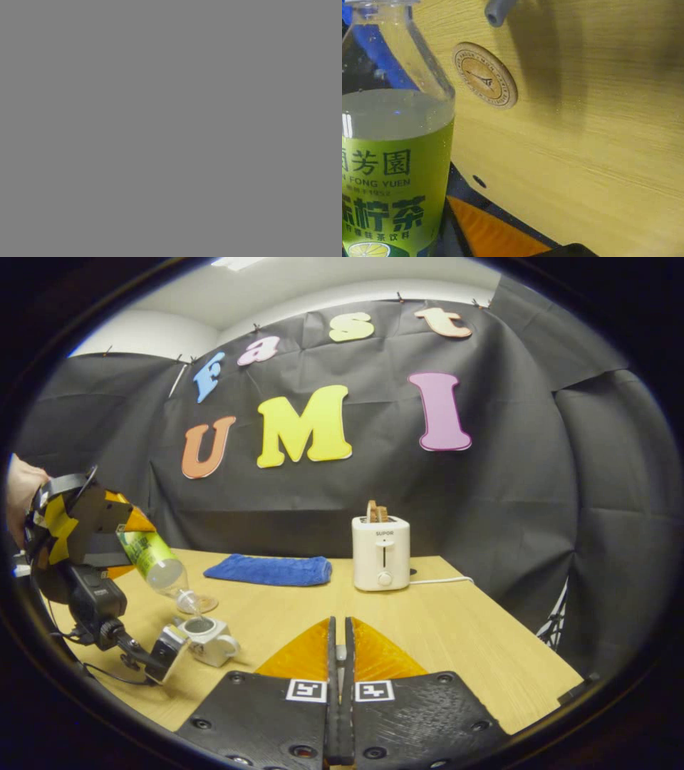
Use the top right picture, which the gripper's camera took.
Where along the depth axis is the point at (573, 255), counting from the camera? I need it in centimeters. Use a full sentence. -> Along the camera's viewing axis, the point at (573, 255) is 9.5 cm out.
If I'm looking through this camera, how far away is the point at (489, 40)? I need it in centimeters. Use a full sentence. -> The range from the camera to the point at (489, 40) is 26.7 cm.
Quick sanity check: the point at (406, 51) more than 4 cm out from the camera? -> Yep
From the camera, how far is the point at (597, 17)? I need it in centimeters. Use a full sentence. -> The point at (597, 17) lies at roughly 17.6 cm from the camera.
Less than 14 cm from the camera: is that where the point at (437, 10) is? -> Nope
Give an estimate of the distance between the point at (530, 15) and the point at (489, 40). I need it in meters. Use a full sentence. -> Measured in 3D, the distance from the point at (530, 15) to the point at (489, 40) is 0.071 m.
